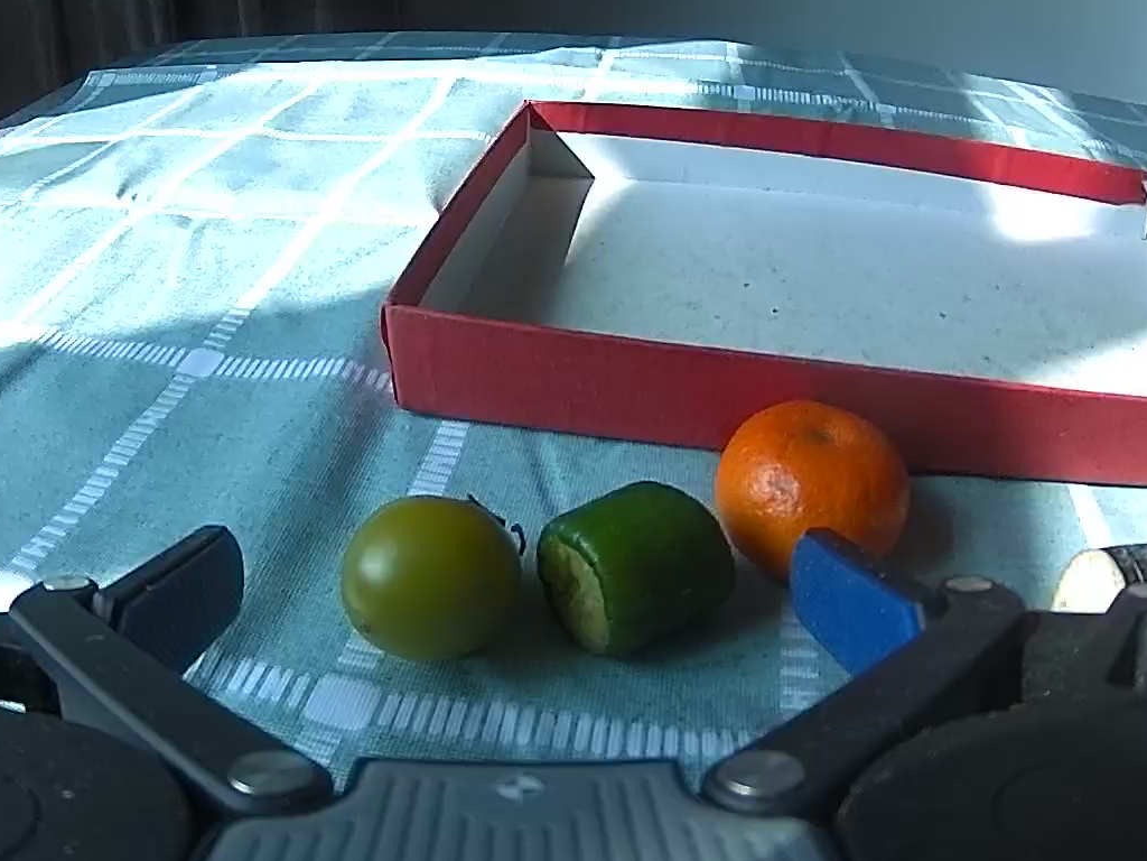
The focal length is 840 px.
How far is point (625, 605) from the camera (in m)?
0.149
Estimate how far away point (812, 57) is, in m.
0.592
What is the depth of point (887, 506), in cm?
16.6
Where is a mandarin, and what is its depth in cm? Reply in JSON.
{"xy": [813, 481], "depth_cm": 16.7}
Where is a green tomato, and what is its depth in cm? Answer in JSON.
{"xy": [430, 591], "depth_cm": 14.9}
